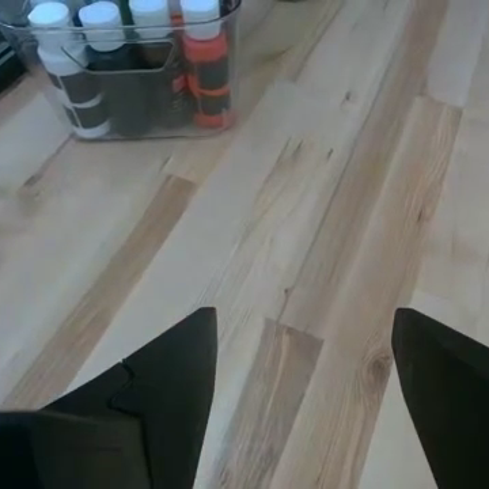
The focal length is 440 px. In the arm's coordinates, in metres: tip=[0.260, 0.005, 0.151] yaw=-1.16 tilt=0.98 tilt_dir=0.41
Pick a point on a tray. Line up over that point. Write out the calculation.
Tray: pixel (132, 110)
Going straight down, the gripper lands at: (294, 458)
Gap right in the picture ≈ -0.125 m
Gap up in the picture ≈ 0.243 m
Picture right, in the arm's axes = (cos(yaw), sin(yaw)) = (cos(-1.16), sin(-1.16)) = (0.399, -0.917)
Picture up, in the arm's axes = (-sin(yaw), cos(yaw)) = (0.917, 0.399)
Move = gap right × picture right + gap up × picture up = -0.125 × (0.399, -0.917) + 0.243 × (0.917, 0.399) = (0.173, 0.212) m
Goal = tip + move = (0.260, 0.005) + (0.173, 0.212) = (0.433, 0.217) m
Length of the move = √(0.173² + 0.212²) = 0.274 m
Lined up to begin with (within 0.02 m)? 0.274 ≥ 0.02, so no
